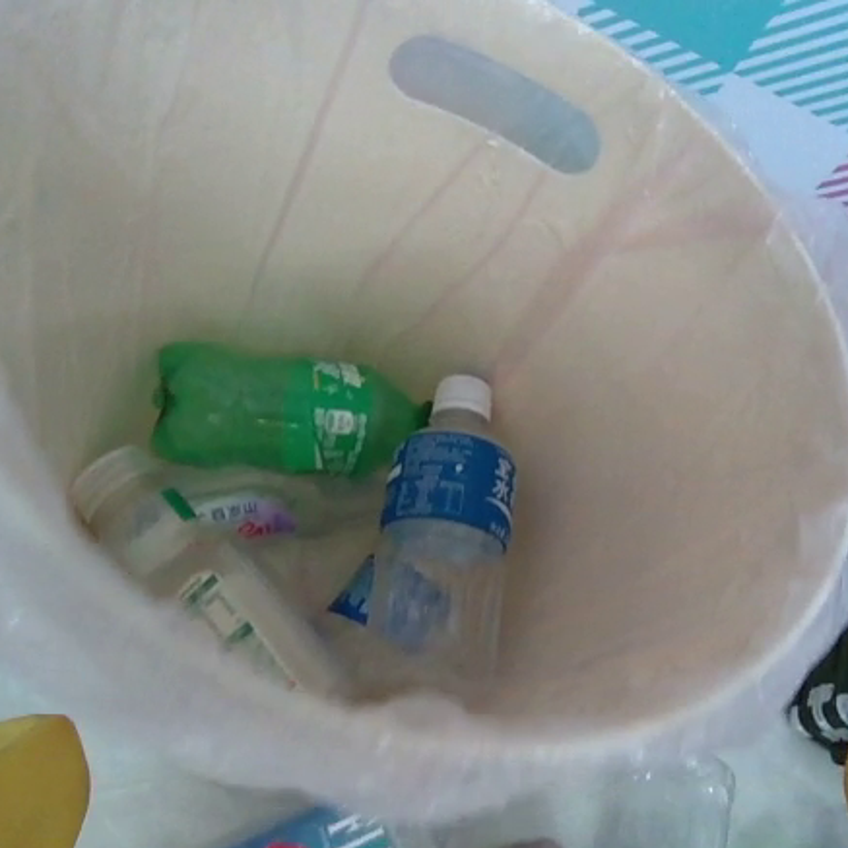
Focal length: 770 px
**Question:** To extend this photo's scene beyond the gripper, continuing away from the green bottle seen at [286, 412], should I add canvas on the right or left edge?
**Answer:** Right

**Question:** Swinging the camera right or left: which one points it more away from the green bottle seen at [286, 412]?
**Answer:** Right

